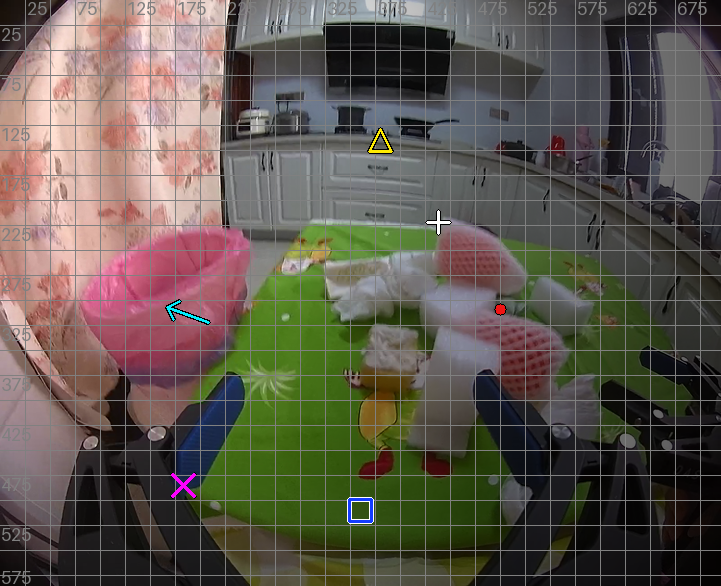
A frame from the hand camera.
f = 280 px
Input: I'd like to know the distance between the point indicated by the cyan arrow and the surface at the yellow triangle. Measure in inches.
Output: 65.3 inches
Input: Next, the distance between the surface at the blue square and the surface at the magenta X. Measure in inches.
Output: 6.0 inches
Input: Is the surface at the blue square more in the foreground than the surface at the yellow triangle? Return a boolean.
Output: true
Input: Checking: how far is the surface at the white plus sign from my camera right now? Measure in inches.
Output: 70.2 inches
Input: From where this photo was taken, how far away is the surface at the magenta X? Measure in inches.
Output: 2.2 inches
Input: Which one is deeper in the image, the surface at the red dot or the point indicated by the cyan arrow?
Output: the surface at the red dot
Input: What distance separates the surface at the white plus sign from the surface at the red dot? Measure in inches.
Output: 63.5 inches
